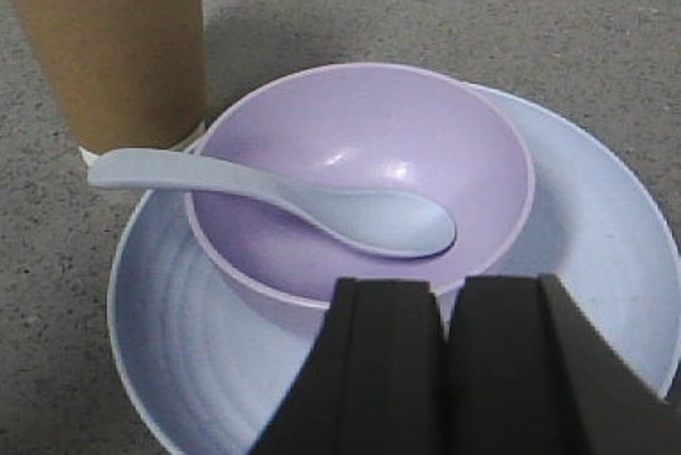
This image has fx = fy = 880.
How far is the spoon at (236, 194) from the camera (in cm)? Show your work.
True span ≈ 15.3 cm
Endpoints: (88, 168), (454, 234)
Span in pixels = √((454 − 88)² + (234 − 168)²) = 372 px
Distance from the camera = focal length × true span / span in pixels = 880 × 15.3 / 372 = 36.2 cm
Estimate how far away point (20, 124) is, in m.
0.444
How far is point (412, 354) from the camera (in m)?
0.094
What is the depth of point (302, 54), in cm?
50.3
